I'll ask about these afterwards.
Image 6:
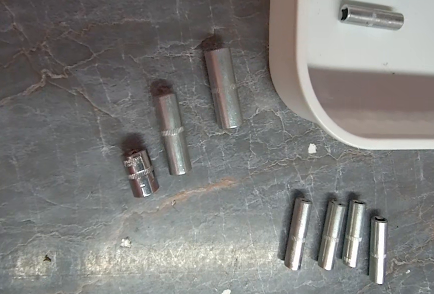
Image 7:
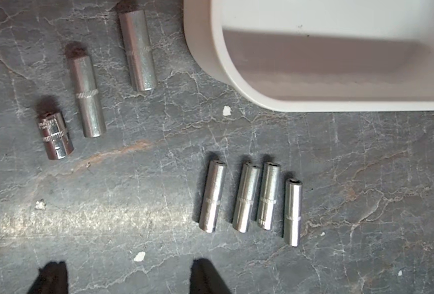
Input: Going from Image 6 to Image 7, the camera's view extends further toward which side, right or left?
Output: right
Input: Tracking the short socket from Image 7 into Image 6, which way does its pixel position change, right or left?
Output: right
